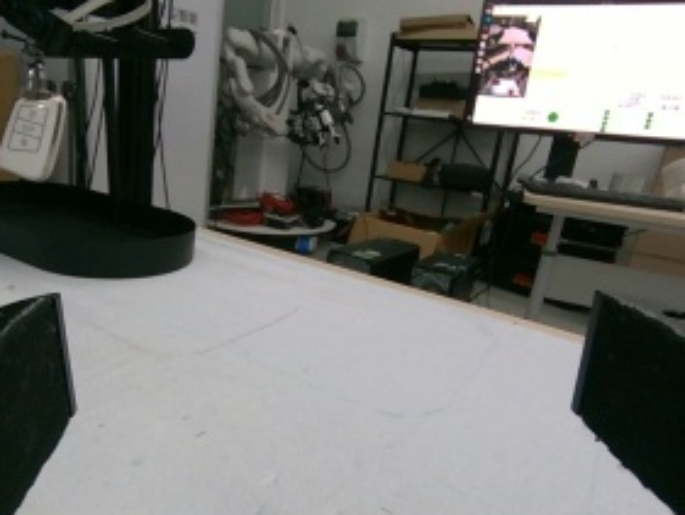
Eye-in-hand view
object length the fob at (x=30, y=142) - 6 centimeters
